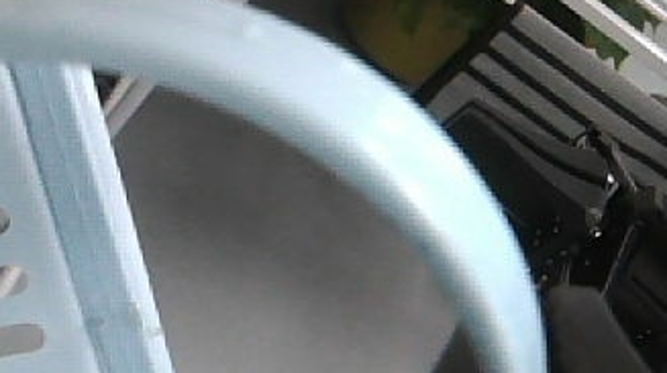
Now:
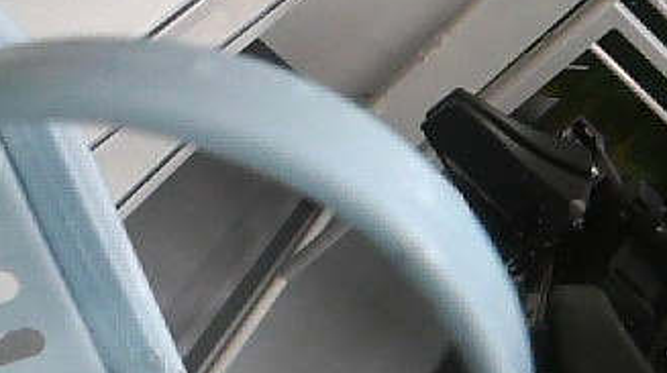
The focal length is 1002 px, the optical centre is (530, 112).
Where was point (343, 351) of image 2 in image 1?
[158, 254]
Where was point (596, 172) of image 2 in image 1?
moved
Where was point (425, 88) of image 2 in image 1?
out of view
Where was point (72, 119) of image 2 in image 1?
moved
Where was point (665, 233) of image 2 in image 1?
moved
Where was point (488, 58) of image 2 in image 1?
out of view
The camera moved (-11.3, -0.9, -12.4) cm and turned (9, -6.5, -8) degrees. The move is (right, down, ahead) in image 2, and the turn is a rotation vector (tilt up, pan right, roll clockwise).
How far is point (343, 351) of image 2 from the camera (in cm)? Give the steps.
Match in image 1: (158, 254)
Lens distortion: small
Without the rotation = (158, 254) rotated by (-9, 6.5, 8) degrees = (246, 365)
Parallax in x = 246 - 343 = -97 px
Pixels from centre = 246 - 530 = -284 px
Depth = (focal length × move right - pixels from centre × move ahead) / parallax = (1002 × (-11.3) - (-284) × (-12.4)) / (-97) = (-11322.6 - 3521.6) / (-97) = -14844.2 / (-97) = 153.0 cm
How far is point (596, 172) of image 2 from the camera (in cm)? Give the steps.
Match in image 1: it moved, so can't triangulate
Estimated depth ≈ 45.2 cm
